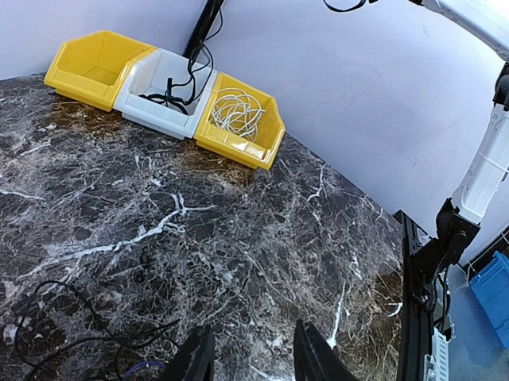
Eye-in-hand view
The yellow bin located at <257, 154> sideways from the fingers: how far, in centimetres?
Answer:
right 0.9 centimeters
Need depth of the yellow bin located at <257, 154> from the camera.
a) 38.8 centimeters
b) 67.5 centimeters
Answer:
a
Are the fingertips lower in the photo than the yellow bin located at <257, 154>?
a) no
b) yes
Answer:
b
